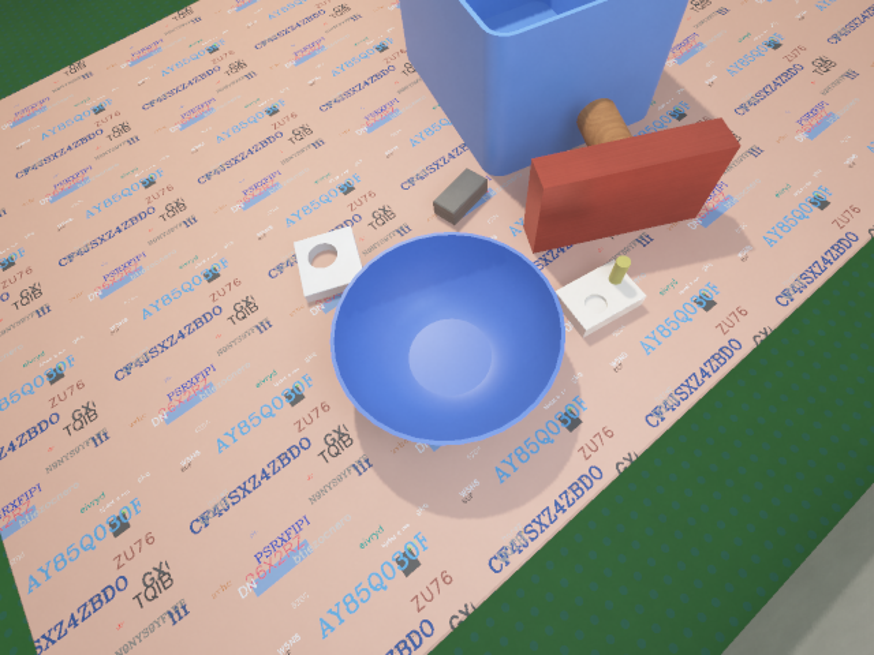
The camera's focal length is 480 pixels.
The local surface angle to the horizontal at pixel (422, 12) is 90 deg.
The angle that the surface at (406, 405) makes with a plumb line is 49 deg.
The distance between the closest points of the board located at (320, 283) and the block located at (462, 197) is 0.08 m.
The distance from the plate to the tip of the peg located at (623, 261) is 0.03 m.
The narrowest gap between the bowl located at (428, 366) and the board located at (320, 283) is 0.04 m.
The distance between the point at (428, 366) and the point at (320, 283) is 0.13 m.
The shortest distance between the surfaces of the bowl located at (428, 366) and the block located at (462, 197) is 0.06 m.
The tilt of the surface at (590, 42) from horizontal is 90 deg.
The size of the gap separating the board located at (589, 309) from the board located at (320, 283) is 0.17 m.
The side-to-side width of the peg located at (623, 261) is 0.01 m.
